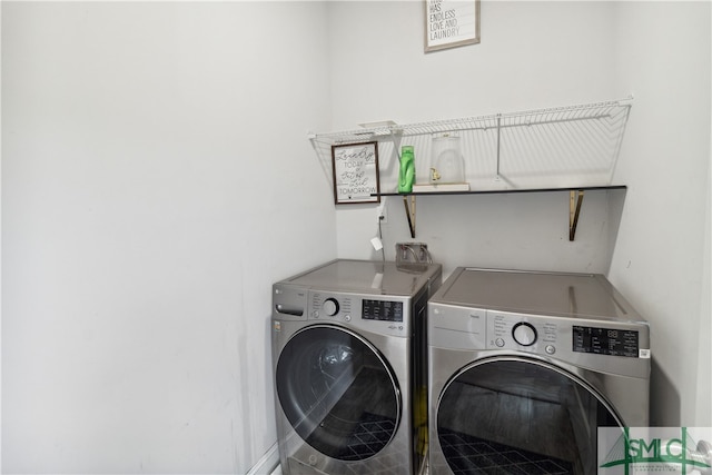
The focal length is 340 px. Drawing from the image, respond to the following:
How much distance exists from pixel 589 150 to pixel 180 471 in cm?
214

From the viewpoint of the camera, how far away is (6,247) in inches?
30.2

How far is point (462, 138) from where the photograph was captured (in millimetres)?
1864

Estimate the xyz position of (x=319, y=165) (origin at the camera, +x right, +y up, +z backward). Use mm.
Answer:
(-217, 433, -2045)

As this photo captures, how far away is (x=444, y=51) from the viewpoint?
1876 millimetres

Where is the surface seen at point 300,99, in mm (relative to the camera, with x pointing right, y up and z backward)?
(-299, 748, -1852)

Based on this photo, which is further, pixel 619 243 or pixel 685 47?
pixel 619 243

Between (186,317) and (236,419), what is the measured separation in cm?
52

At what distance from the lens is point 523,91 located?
1.73 metres

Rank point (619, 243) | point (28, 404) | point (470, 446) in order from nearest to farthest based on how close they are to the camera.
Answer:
point (28, 404), point (470, 446), point (619, 243)

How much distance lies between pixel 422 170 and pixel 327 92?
78 centimetres

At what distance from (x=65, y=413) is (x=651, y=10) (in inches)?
81.9

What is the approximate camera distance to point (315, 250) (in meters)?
1.97

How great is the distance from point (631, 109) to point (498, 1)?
868mm

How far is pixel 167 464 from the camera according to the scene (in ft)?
3.61

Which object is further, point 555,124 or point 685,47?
point 555,124

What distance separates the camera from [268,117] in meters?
1.60

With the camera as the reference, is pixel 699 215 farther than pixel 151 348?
No

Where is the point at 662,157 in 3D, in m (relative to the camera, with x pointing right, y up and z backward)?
(0.93, 0.24, -1.04)

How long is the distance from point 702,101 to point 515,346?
79cm

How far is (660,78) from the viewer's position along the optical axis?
1059mm

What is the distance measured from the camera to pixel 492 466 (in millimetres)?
1177

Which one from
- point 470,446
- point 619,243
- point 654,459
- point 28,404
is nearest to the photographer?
point 28,404
